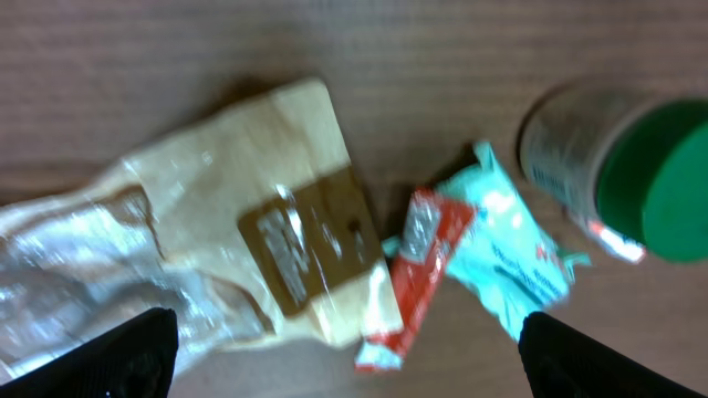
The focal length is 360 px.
Do you think point (662, 21) or point (651, 223) is closer to the camera? Tell me briefly.
Checking point (662, 21) against point (651, 223), the one with less depth is point (651, 223).
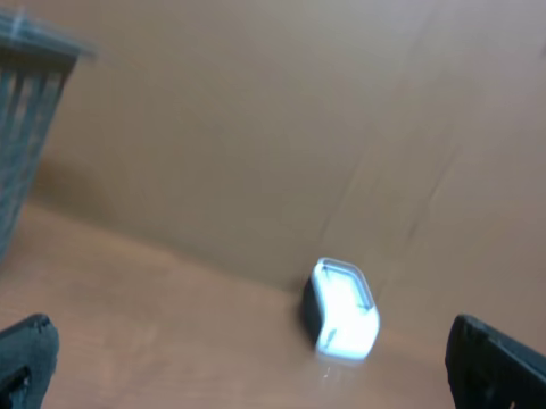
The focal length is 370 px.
Do you think point (137, 159) or point (47, 123) is closer to the camera? Tell me briefly.
Checking point (137, 159) against point (47, 123), the one with less depth is point (47, 123).
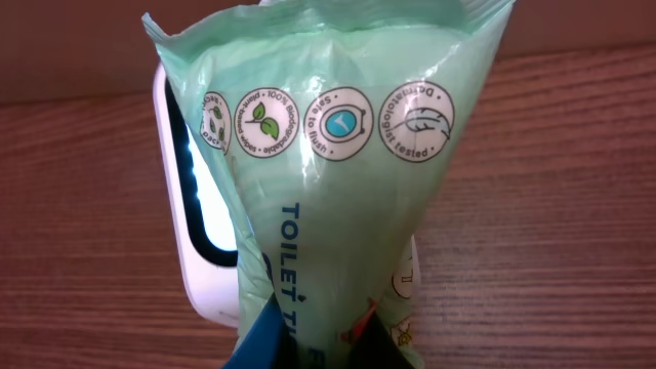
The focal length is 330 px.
Do you think point (537, 324) or point (140, 346) is closer to the camera? Tell me briefly.
Checking point (537, 324) against point (140, 346), the one with less depth is point (537, 324).
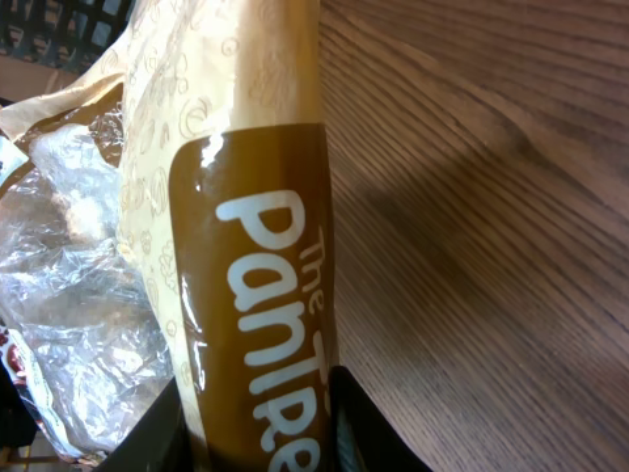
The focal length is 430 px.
Do you think point (468, 197) or point (4, 138) is closer to the camera? Tell me briefly.
Checking point (468, 197) against point (4, 138), the one with less depth is point (4, 138).
